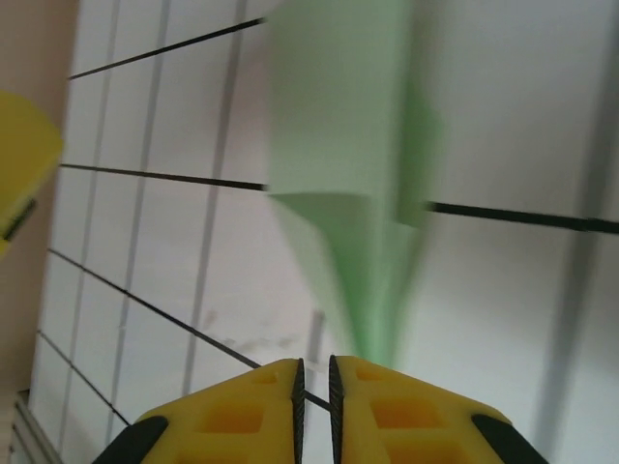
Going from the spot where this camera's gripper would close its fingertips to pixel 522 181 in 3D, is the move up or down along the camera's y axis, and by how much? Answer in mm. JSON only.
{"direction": "up", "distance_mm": 54}

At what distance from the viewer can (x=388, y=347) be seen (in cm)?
16.4

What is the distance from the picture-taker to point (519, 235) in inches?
5.28

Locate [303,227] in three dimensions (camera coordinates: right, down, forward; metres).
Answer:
(-0.003, -0.004, 0.199)

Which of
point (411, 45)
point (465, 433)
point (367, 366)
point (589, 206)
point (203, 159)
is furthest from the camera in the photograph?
point (203, 159)

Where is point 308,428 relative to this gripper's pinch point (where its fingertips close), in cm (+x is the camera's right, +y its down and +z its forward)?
(-0.3, 6.2, 9.6)

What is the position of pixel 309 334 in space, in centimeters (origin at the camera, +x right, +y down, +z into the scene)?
(0.0, 5.0, 19.2)

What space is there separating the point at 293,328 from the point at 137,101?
0.251m

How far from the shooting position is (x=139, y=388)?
297 mm

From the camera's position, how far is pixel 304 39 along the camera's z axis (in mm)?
206

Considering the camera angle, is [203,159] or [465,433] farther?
[203,159]

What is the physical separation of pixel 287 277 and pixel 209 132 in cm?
12.0

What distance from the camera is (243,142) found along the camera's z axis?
0.767 ft

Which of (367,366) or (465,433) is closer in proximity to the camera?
(465,433)

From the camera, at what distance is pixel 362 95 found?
180mm

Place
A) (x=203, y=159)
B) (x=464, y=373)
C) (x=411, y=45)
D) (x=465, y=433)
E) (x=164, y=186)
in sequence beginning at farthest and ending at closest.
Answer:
1. (x=164, y=186)
2. (x=203, y=159)
3. (x=411, y=45)
4. (x=464, y=373)
5. (x=465, y=433)

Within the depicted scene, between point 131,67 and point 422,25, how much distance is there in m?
0.280

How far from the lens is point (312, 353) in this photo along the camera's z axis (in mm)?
190

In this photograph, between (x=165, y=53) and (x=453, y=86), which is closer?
(x=453, y=86)

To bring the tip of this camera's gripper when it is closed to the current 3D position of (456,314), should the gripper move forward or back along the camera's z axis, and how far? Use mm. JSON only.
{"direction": "forward", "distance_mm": 54}

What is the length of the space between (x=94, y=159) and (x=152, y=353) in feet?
0.695

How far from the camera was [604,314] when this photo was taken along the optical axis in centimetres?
11.8

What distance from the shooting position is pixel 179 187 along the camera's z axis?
277 millimetres

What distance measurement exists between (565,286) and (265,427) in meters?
0.112

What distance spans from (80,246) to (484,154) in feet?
1.287

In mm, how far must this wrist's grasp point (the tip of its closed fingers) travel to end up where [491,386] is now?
80

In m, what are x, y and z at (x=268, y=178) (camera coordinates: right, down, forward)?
(-0.023, -0.033, 0.217)
